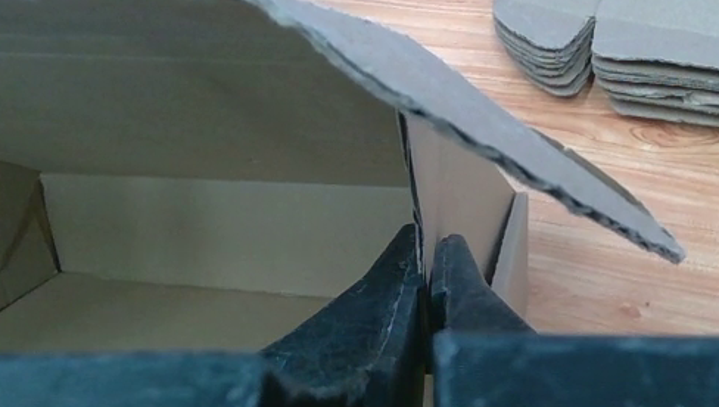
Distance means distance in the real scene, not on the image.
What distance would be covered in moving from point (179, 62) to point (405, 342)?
99 millimetres

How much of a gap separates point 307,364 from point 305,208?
0.727 ft

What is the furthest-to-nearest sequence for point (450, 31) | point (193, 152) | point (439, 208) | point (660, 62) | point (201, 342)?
1. point (450, 31)
2. point (201, 342)
3. point (660, 62)
4. point (193, 152)
5. point (439, 208)

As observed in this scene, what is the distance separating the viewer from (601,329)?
0.27 metres

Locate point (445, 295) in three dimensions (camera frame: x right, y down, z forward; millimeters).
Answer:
(14, 14, 100)

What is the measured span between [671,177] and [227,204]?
217mm

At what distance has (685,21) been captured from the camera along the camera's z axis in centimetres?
31.6

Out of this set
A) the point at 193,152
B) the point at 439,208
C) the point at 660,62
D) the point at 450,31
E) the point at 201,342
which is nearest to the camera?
the point at 439,208

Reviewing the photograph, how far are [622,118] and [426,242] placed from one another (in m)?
0.24

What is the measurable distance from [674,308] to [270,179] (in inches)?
7.45

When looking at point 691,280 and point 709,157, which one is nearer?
point 691,280

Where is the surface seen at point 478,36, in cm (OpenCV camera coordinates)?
(7.2, -10.1, 37.2)

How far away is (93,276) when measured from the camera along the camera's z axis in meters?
0.36

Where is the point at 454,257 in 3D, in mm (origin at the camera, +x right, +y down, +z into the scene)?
(18, 10, 120)

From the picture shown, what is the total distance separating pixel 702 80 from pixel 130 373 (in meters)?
0.30

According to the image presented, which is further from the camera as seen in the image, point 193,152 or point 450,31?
point 450,31

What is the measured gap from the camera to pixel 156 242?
0.34 m

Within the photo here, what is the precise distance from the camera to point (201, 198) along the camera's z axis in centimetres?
31.8

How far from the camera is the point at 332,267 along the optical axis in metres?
0.30

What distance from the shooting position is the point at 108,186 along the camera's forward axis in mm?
334

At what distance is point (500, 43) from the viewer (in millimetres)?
365

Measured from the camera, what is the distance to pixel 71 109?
0.22 meters

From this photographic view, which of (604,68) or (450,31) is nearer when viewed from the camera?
(604,68)
